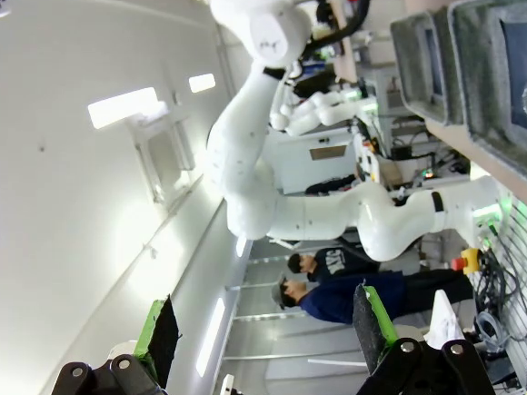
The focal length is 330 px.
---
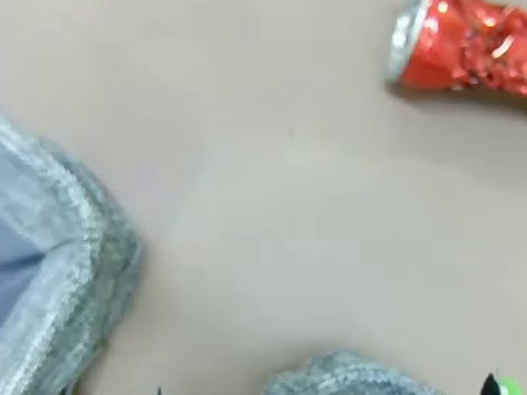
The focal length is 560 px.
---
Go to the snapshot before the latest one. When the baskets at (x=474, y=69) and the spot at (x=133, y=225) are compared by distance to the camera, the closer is the baskets at (x=474, y=69).
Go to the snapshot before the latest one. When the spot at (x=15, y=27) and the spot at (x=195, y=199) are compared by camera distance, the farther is the spot at (x=195, y=199).
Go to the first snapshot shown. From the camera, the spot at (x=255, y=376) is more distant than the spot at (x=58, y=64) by 1.5 metres.
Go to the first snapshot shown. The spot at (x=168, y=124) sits 3.2 metres from the camera.
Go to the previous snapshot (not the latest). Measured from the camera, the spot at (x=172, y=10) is 3.7 metres away.
